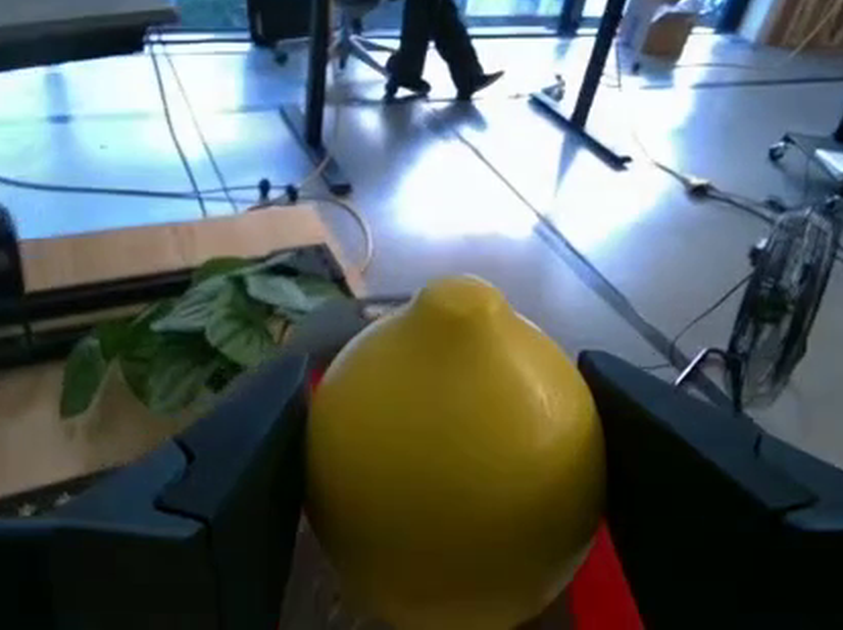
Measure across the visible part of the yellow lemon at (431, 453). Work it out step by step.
True size ≈ 3.8 cm
Edges: (309, 453), (603, 453)
Apparent size = 603 - 309 = 294 px
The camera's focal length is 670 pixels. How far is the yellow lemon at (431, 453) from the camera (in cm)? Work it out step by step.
Depth = focal length * true size / apparent size = 670 * 3.8 / 294 = 8.7 cm
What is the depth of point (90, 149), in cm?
251.4
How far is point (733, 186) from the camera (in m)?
2.96
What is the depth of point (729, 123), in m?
3.59
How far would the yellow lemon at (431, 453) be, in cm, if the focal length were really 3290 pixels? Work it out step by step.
Depth = focal length * true size / apparent size = 3290 * 3.8 / 294 = 42.5 cm
